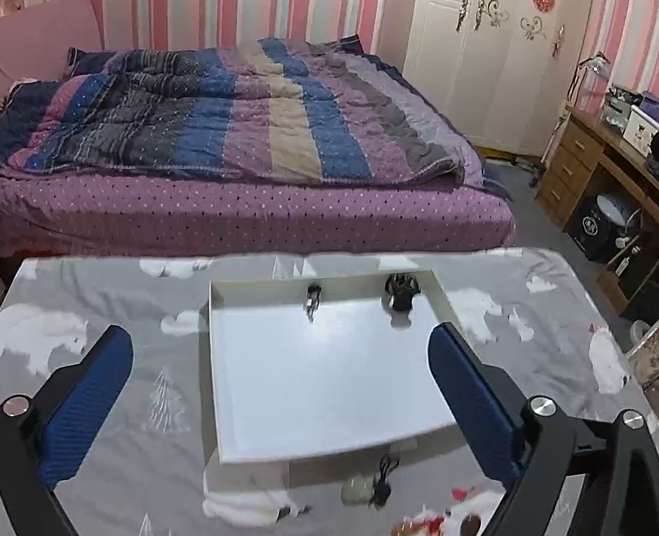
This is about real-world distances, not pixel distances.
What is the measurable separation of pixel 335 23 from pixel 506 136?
1.625 metres

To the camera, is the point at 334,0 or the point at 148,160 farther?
the point at 334,0

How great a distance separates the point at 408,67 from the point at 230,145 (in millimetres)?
1589

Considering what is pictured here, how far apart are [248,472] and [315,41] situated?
2.875 meters

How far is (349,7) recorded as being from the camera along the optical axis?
2.312 m

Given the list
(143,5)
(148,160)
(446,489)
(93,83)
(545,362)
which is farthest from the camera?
(143,5)

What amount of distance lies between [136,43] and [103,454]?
290.9 centimetres

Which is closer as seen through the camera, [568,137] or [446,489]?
[446,489]

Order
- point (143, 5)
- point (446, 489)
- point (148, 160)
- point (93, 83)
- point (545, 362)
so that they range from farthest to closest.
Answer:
1. point (143, 5)
2. point (93, 83)
3. point (148, 160)
4. point (545, 362)
5. point (446, 489)

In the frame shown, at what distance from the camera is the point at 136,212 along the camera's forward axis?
1.008m

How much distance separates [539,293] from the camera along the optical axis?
607 millimetres

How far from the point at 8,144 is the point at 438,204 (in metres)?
1.632

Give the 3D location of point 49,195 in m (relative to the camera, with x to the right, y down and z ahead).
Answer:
(-0.895, -0.214, 0.941)

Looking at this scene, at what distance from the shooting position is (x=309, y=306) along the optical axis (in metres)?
0.503

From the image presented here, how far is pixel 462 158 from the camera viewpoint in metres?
1.318

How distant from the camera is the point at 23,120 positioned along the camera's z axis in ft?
3.449

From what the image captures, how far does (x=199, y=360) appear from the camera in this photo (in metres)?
0.417

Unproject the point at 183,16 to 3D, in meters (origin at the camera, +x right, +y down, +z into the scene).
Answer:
(-1.020, -1.827, 2.113)

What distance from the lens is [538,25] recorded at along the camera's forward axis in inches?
78.75

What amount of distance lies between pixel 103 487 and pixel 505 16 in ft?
9.666

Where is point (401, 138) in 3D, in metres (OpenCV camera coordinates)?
(0.294, -0.498, 1.391)

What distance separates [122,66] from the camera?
1441mm

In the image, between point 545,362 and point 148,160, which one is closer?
point 545,362
